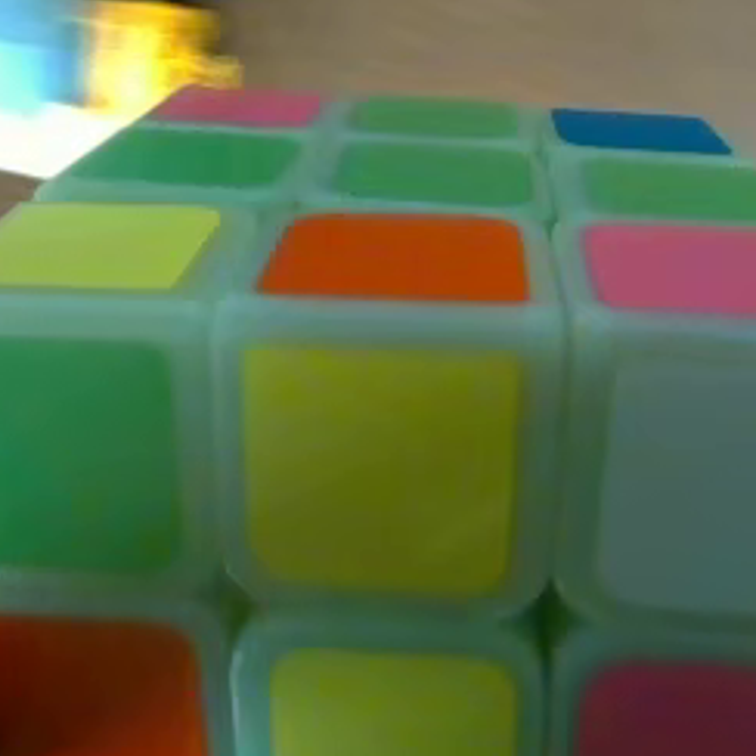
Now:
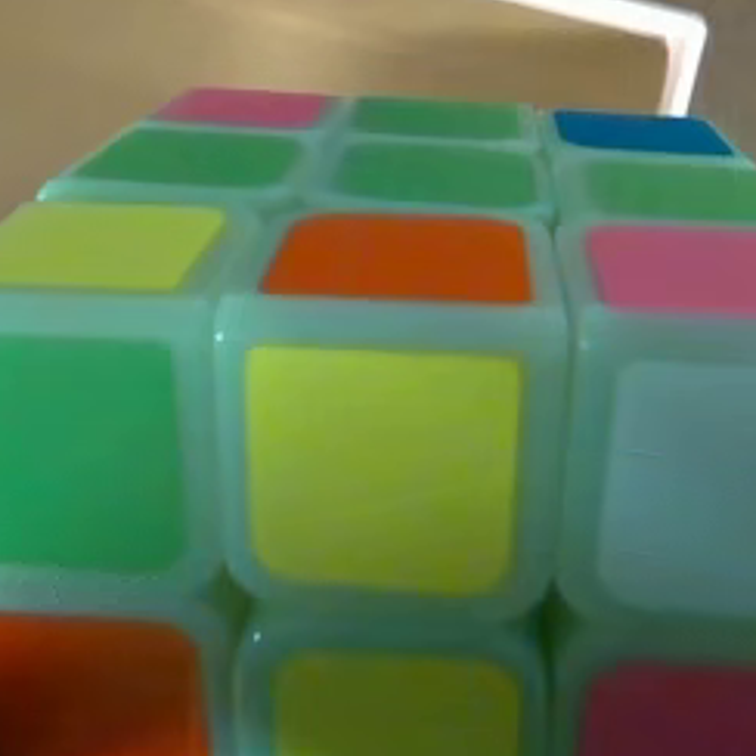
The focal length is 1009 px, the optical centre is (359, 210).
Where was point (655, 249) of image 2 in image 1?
on the gripper
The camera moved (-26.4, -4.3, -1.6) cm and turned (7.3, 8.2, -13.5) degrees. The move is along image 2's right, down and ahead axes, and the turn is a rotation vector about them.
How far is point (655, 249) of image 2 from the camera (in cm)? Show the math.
In image 1: it moves with the camera, so can't triangulate
Estimated depth ≈ 6.3 cm
